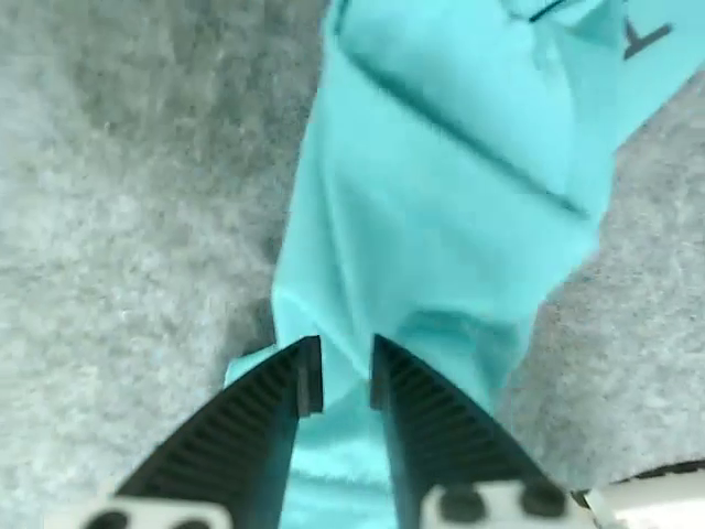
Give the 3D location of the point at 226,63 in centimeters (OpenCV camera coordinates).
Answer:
(-3.6, -5.9, 14.5)

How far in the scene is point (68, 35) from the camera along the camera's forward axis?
0.141 m

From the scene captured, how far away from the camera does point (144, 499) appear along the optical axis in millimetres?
76

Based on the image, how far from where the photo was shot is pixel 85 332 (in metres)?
0.183

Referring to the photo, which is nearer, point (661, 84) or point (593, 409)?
point (661, 84)

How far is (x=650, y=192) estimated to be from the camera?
16.7cm

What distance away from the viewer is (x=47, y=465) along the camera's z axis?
21.1 centimetres

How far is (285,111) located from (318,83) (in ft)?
0.043

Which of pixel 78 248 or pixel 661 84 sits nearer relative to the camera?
pixel 661 84

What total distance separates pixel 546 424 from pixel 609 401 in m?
0.026

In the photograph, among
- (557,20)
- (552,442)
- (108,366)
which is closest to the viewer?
(557,20)

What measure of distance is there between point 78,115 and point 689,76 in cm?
17.9

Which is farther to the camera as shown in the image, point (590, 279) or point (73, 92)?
point (590, 279)

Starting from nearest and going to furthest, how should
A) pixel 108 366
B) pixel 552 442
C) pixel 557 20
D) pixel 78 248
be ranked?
pixel 557 20
pixel 78 248
pixel 108 366
pixel 552 442

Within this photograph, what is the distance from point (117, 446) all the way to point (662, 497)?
0.230m

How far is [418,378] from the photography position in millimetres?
113

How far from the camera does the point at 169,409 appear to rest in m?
0.200

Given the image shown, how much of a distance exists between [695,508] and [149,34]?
27.2 centimetres

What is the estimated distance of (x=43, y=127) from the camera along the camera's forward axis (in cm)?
15.2

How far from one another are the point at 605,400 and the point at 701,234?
0.074 m

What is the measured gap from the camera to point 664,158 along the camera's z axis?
162 mm

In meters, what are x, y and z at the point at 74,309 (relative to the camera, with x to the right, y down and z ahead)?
(-0.099, 0.016, 0.179)

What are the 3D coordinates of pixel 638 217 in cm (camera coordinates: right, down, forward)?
(9.8, -1.6, 17.1)
